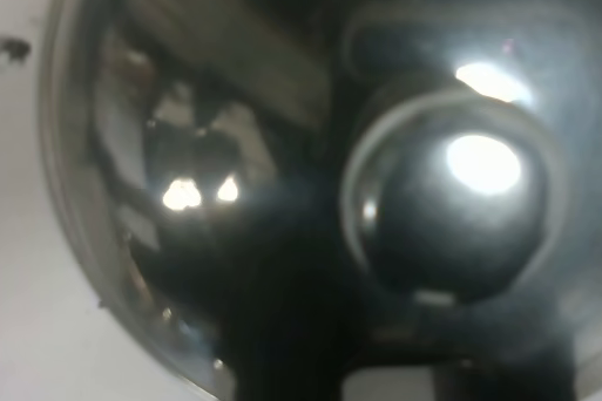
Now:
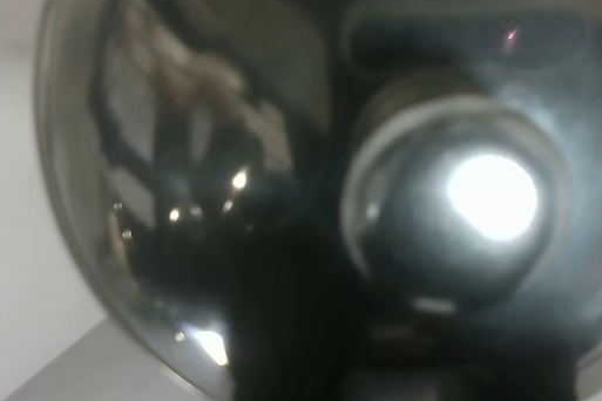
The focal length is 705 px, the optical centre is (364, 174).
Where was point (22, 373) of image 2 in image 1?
out of view
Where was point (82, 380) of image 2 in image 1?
out of view
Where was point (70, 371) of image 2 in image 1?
out of view
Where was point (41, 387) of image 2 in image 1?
out of view
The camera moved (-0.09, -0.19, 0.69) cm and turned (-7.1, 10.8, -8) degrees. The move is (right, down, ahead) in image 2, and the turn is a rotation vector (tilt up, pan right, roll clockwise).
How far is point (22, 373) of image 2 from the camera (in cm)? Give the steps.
In image 1: out of view, so can't triangulate
Estimated depth ≈ 43.5 cm
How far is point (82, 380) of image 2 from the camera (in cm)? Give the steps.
In image 1: out of view, so can't triangulate
Estimated depth ≈ 49.6 cm
